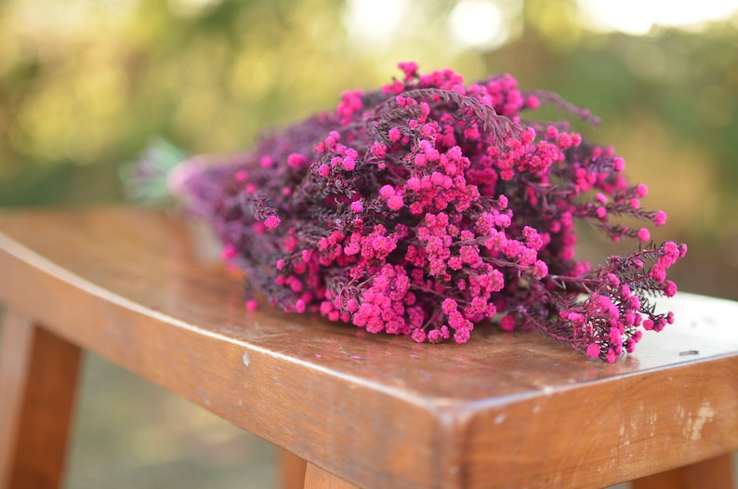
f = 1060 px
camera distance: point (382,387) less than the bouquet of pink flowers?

Yes

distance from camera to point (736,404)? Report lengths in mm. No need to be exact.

597 mm

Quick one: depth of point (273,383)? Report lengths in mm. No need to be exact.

579 mm

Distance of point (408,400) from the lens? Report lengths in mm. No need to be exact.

498 mm

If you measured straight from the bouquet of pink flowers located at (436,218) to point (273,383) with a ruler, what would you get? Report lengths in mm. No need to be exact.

128 mm

